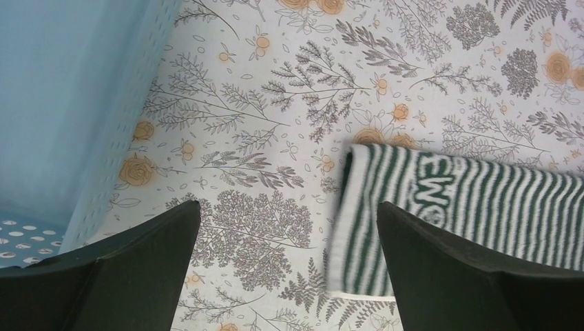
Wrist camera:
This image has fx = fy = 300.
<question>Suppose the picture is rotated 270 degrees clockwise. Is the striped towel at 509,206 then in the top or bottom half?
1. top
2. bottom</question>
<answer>1</answer>
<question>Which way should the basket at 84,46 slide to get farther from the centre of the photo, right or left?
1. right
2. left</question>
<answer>2</answer>
